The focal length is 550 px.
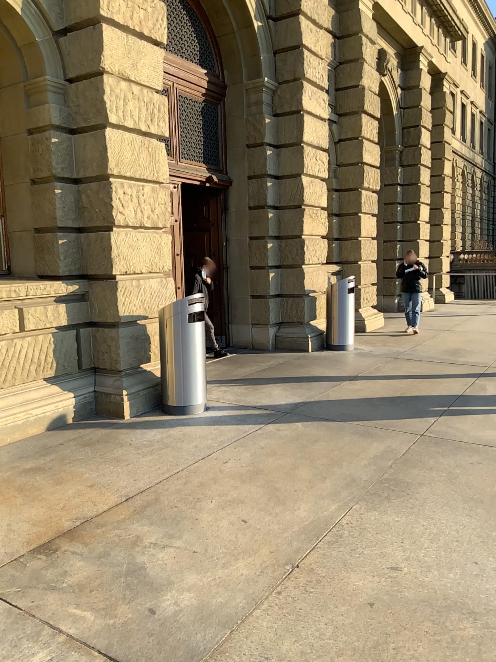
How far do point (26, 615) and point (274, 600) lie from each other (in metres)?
1.18

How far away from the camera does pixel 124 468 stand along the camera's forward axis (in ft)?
14.1

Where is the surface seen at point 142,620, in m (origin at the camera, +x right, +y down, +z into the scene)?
(-0.49, 1.37, 2.54)

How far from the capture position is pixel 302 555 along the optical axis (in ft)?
9.96

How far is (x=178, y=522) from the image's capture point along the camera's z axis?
3441 mm

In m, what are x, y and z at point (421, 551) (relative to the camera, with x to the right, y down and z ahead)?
(0.97, 1.27, 3.06)

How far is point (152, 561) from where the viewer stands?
3.02 metres

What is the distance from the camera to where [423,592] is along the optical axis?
2.70 m

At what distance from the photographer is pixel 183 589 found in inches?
109

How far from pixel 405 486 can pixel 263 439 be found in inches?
56.1

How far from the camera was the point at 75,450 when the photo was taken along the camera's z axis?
4648 mm

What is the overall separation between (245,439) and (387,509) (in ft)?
5.45

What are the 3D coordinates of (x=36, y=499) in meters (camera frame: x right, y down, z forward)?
(-1.43, 1.19, 3.71)

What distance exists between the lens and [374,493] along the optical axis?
3.79 meters

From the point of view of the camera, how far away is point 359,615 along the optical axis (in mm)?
2551
